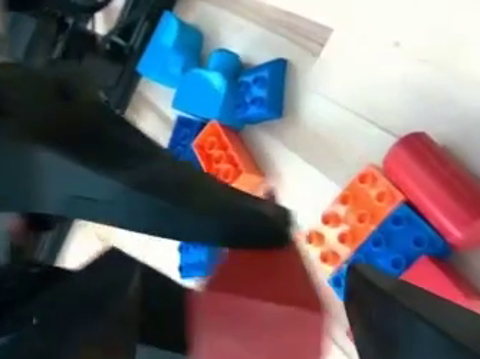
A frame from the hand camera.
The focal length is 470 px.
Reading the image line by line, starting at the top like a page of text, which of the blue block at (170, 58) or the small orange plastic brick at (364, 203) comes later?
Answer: the small orange plastic brick
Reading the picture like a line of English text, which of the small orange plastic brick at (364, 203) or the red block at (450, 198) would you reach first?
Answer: the small orange plastic brick
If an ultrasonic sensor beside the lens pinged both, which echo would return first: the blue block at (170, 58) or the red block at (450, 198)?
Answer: the red block
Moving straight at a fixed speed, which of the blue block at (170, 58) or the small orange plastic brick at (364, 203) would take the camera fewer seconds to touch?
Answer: the small orange plastic brick
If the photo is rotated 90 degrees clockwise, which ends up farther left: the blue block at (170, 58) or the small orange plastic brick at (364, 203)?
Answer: the small orange plastic brick
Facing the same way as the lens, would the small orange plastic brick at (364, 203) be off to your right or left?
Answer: right
